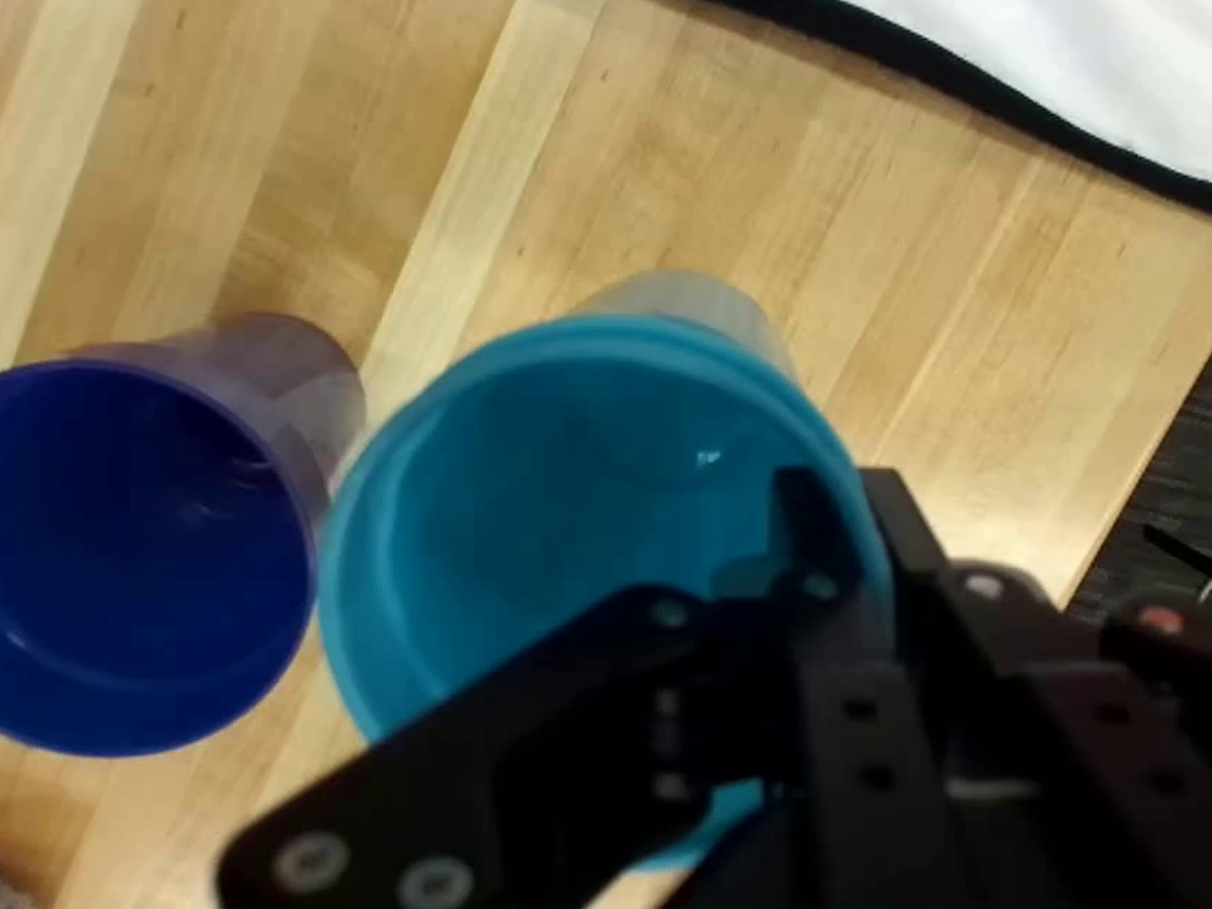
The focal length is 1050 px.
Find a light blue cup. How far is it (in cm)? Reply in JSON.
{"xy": [520, 490], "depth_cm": 20.2}
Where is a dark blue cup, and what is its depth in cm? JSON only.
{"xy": [100, 507], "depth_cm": 28.9}
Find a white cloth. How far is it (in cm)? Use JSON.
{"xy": [1168, 25], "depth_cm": 36.2}
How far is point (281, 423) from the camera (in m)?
0.245
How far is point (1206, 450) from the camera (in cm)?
148.3
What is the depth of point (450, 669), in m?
0.171
